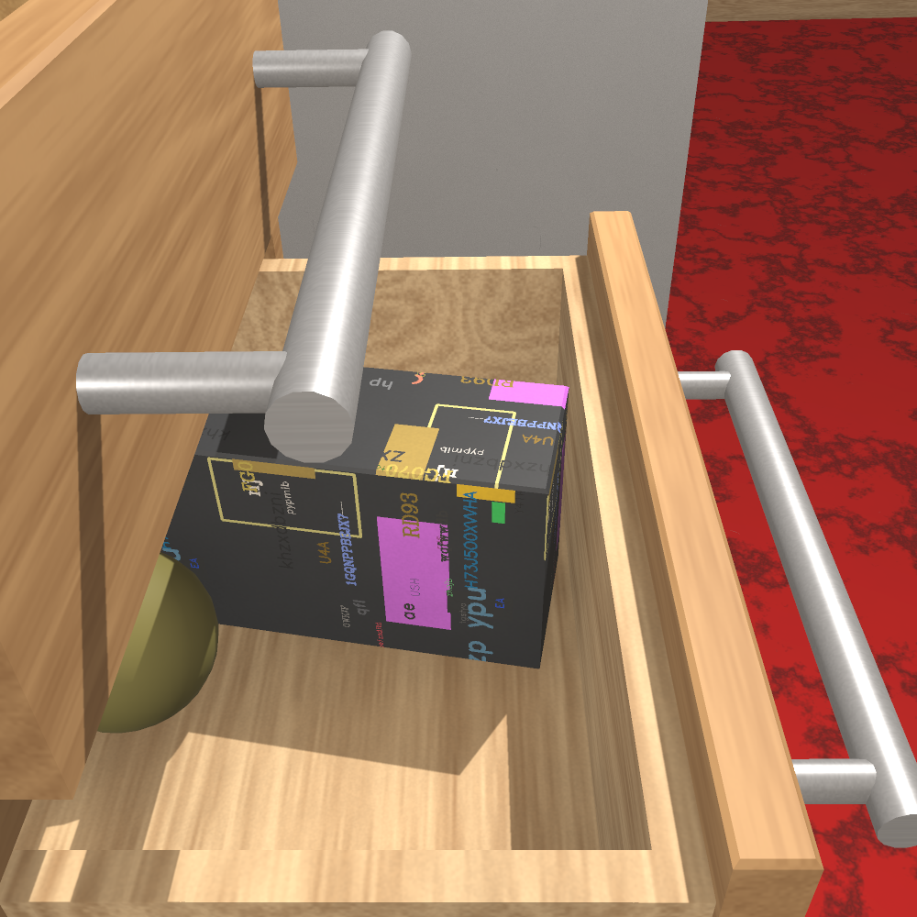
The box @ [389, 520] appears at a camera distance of 22.6 cm.
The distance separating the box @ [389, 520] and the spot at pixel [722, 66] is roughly 333.5 cm.
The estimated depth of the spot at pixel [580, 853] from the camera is 14.7 cm.
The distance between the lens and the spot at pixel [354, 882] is 14.4 cm.
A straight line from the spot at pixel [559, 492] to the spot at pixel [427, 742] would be 7.0 cm long.
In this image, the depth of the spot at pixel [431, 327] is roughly 30.3 cm.
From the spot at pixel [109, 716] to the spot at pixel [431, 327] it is 14.7 cm.
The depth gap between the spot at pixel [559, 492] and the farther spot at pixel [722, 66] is 293.1 cm.
